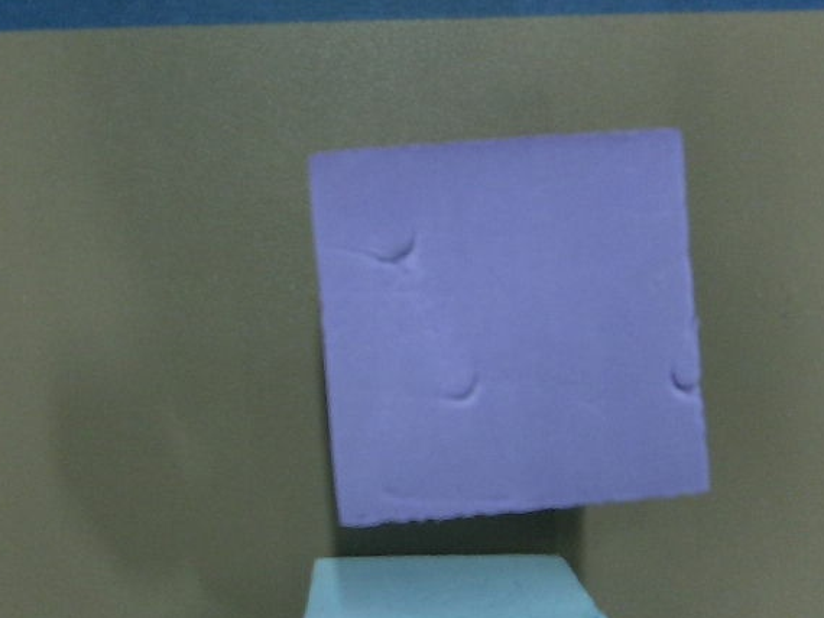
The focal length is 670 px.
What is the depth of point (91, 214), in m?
0.164
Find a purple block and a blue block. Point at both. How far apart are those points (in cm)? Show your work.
Purple block: pixel (511, 327), depth ≈ 10.7 cm
Blue block: pixel (408, 612), depth ≈ 13.2 cm
Gap in the image plane ≈ 5.9 cm
Depth gap = 13.2 − 10.7 = 2.5 cm
Distance = √(gap in the image plane² + depth gap²) = √(5.9² + 2.5²) = 6.4 cm
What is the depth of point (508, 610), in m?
0.132
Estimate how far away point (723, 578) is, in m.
0.173
